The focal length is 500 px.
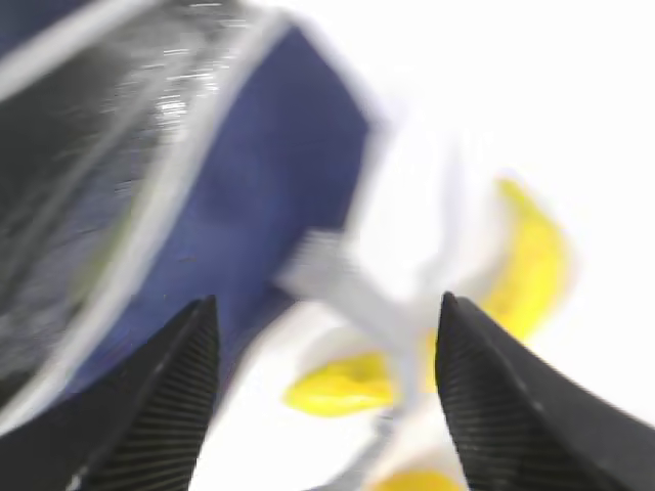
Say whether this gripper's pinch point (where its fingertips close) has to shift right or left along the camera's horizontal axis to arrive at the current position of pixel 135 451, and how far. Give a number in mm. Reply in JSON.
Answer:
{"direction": "left", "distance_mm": 27}

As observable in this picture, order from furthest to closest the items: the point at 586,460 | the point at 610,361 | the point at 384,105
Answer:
the point at 384,105
the point at 610,361
the point at 586,460

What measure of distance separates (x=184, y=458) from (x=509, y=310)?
0.840ft

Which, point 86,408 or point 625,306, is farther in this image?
point 625,306

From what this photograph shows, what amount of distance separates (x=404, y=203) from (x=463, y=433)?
0.262m

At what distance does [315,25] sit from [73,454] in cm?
40.6

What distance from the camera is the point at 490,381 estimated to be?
0.088 meters

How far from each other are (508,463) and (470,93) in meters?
0.312

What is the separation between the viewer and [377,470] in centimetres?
32.5

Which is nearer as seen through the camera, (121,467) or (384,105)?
(121,467)

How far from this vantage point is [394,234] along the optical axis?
0.355m

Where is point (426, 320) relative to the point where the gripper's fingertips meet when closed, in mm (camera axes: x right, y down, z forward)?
(65, 37, 210)

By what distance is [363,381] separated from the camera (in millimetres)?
336

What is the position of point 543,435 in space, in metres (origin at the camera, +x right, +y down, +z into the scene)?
(0.029, 0.028, 0.068)

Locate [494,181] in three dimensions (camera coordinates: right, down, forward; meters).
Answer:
(0.110, -0.030, 0.335)

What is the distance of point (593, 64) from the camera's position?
1.083ft

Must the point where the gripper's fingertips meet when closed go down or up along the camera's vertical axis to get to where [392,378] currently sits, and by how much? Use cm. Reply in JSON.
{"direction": "down", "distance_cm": 7.4}

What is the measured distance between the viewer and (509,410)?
3.15 inches

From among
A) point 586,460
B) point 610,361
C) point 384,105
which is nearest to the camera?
point 586,460

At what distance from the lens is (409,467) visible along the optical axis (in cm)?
31.9

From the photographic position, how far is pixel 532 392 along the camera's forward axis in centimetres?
7.9

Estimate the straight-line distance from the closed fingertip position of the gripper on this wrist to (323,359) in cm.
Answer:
24.1

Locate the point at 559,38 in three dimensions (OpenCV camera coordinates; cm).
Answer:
(15.5, -12.7, 34.2)

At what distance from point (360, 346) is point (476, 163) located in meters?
0.148

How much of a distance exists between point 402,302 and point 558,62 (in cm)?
19.1

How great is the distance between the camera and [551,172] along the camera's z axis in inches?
12.71

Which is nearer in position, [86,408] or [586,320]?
[86,408]
